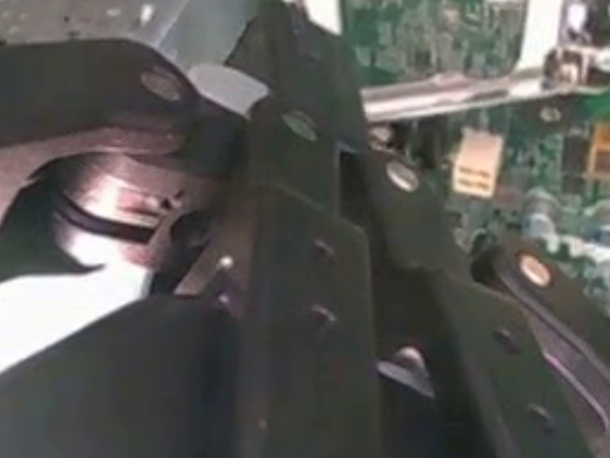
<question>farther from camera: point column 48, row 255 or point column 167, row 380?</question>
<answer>point column 48, row 255</answer>
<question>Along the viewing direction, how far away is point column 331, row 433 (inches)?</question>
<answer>3.0</answer>
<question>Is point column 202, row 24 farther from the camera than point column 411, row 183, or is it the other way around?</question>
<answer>point column 202, row 24</answer>
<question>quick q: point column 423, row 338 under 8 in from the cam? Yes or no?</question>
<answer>yes</answer>
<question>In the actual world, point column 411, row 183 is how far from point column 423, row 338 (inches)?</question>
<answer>1.2</answer>
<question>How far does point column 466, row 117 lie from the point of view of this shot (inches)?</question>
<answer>9.2</answer>
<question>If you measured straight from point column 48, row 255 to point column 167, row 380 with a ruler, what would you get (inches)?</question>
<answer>1.6</answer>
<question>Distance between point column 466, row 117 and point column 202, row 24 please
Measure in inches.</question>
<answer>3.4</answer>
